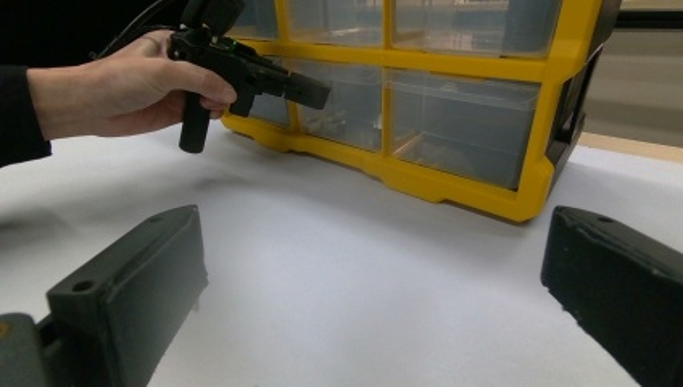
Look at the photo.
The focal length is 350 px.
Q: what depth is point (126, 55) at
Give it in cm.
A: 27.8 centimetres.
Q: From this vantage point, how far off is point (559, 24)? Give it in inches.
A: It's roughly 7.6 inches from the lens.
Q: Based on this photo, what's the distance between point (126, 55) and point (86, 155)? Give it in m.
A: Straight line: 0.218 metres.
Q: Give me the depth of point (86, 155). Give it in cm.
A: Looks like 42.9 centimetres.
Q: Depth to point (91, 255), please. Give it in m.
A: It's roughly 0.264 metres from the lens.
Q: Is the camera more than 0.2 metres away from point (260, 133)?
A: yep
